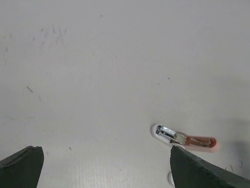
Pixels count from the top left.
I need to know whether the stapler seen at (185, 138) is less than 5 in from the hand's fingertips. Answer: No
